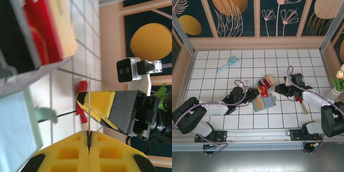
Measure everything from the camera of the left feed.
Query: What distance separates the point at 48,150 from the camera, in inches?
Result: Somewhere near 2.6in.
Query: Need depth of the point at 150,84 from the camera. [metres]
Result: That's 0.233m.
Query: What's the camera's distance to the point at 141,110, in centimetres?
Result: Its depth is about 20.5cm.
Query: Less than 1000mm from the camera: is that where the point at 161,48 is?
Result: yes
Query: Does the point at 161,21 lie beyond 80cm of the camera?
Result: no
